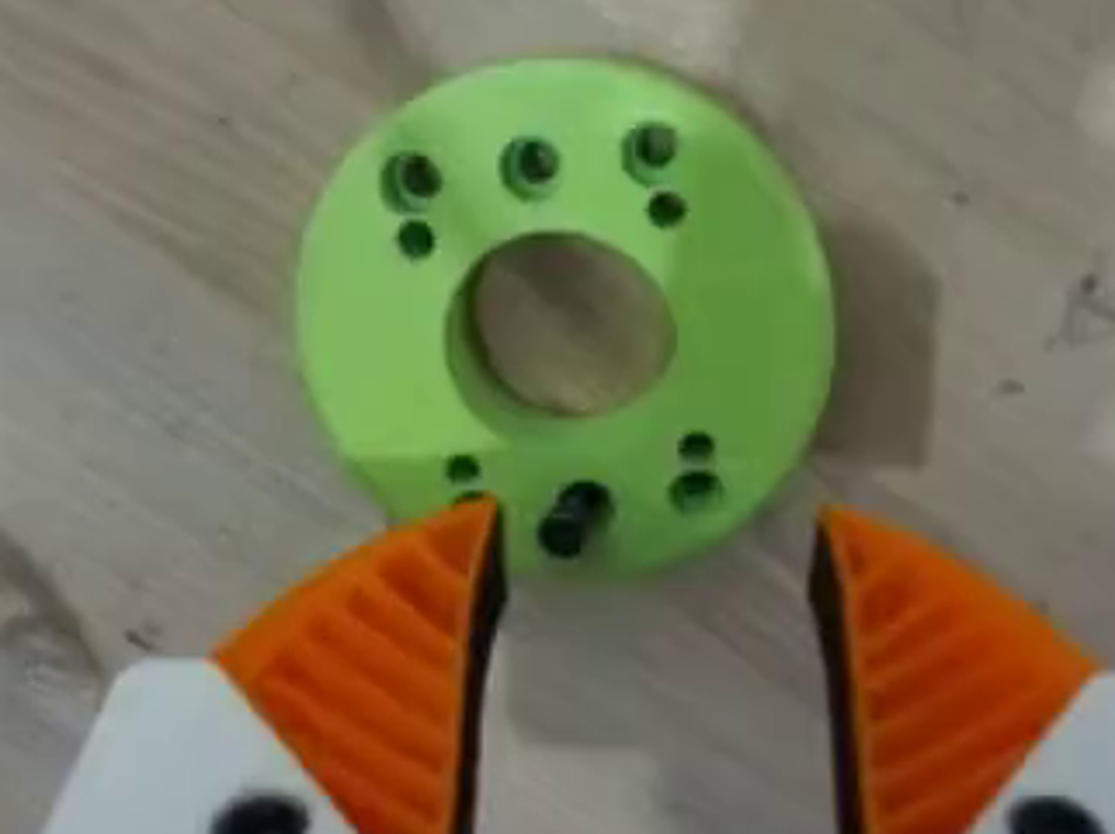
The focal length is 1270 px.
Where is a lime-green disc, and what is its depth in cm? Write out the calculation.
Pixel: (588, 151)
Endpoints: (300, 316), (831, 316)
Size in the image = 831 - 300 = 531 px
Actual size ≈ 8.6 cm
Distance from the camera = focal length × actual size / size in the image = 1270 × 8.6 / 531 = 20.6 cm
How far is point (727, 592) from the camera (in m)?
0.244
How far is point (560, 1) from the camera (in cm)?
20.5
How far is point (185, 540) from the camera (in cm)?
24.8
